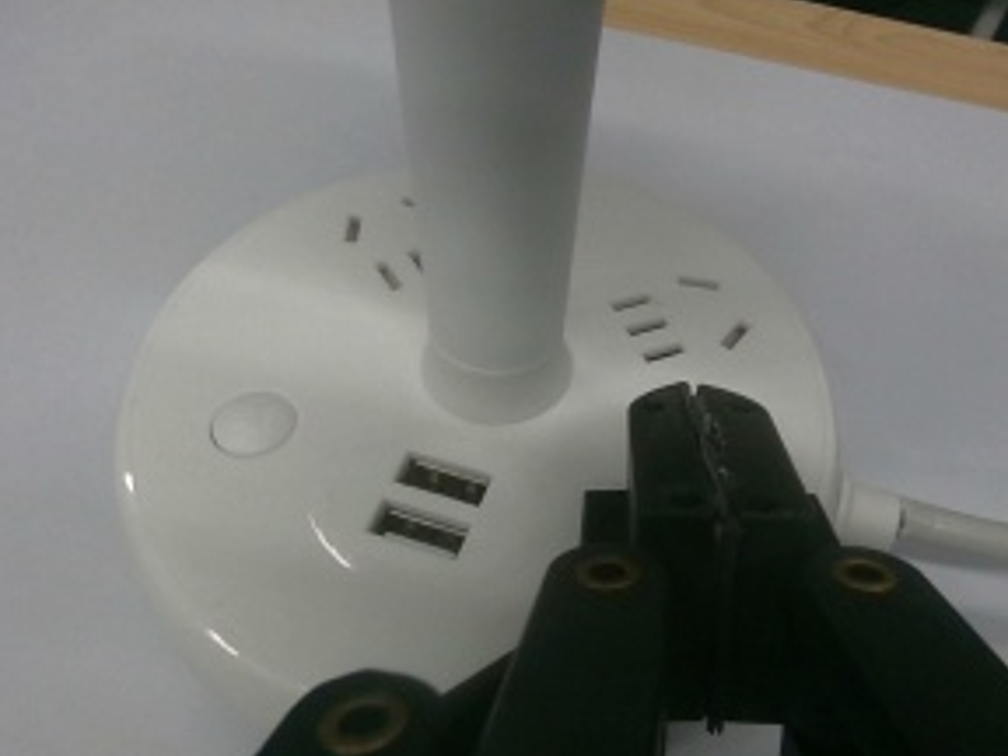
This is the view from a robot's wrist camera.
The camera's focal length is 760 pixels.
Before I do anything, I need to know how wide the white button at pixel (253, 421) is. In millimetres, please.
12
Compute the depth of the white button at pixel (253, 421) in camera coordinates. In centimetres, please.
12
